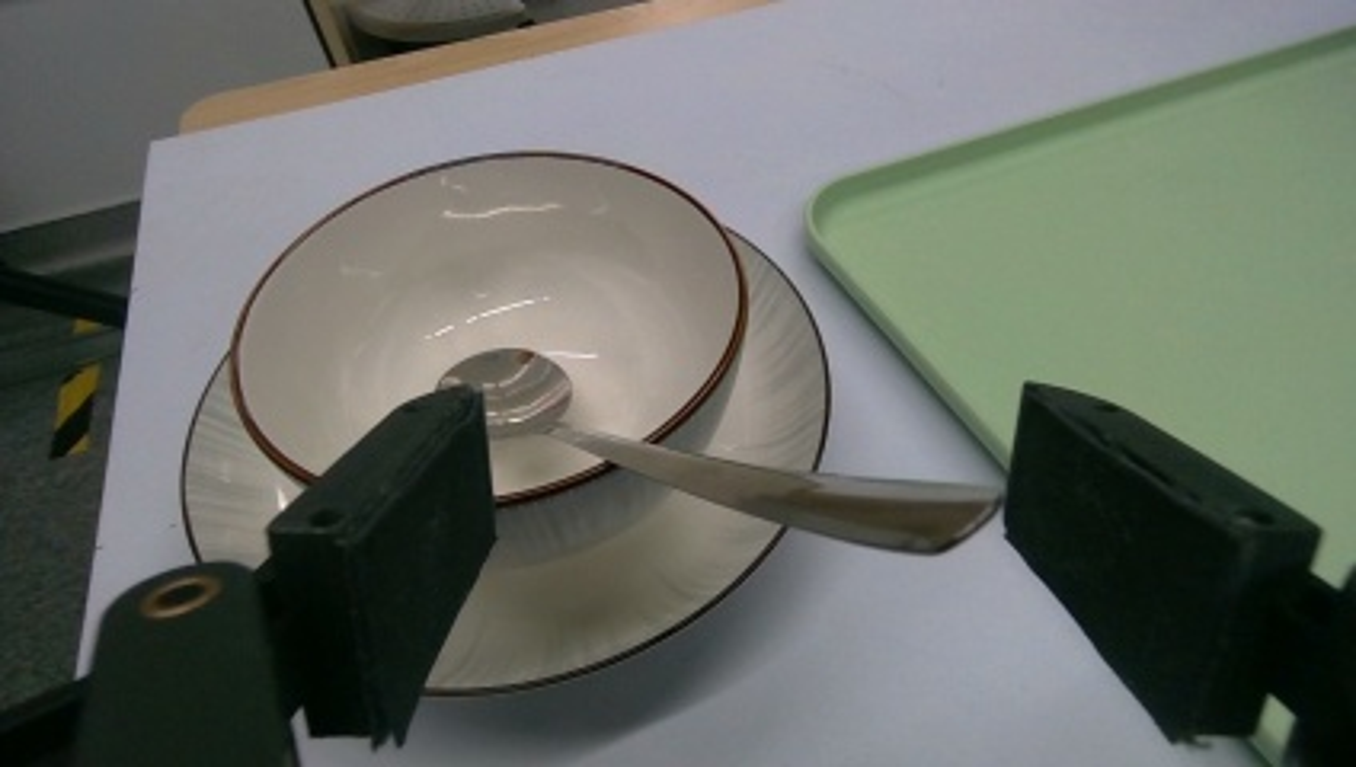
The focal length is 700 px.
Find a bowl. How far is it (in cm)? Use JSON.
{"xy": [545, 250], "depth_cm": 20.2}
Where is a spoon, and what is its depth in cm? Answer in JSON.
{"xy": [797, 500], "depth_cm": 8.5}
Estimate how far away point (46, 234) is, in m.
1.211
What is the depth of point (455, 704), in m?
0.171
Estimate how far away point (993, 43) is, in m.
0.393
